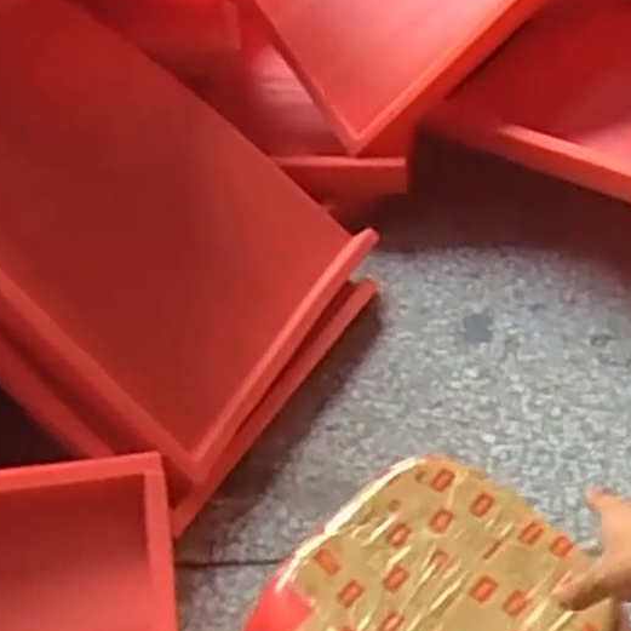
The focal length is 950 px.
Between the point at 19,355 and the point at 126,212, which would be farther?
the point at 126,212

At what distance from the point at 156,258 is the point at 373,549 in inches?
20.54

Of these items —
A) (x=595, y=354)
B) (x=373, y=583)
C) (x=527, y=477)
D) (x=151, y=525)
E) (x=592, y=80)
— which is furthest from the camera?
(x=592, y=80)

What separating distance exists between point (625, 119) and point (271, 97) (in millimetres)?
552

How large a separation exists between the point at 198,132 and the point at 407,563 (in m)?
0.71

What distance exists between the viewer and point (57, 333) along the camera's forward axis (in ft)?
3.32

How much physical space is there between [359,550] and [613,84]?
3.157ft

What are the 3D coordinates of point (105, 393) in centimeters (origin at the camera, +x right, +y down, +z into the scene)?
(-22.7, 8.4, 102.5)

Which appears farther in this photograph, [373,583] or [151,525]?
[151,525]

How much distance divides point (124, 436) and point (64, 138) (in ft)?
1.22

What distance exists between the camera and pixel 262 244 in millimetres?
1268

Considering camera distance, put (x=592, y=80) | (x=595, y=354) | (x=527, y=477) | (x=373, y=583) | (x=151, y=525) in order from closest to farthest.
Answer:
(x=373, y=583), (x=151, y=525), (x=527, y=477), (x=595, y=354), (x=592, y=80)

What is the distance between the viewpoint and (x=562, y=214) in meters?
1.34

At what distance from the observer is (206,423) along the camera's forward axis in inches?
42.48

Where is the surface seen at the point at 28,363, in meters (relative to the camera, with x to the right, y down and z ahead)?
(-0.311, 0.052, 1.021)

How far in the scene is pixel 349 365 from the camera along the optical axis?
4.076ft

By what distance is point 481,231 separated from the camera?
1.36 metres

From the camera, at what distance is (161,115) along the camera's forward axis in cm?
125.7

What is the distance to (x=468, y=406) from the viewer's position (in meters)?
1.19

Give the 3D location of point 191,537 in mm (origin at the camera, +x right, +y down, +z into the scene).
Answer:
(-140, 251, 1080)

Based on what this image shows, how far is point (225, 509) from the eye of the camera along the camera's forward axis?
1.10m

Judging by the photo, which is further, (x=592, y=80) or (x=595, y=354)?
(x=592, y=80)

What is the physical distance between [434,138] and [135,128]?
444 millimetres
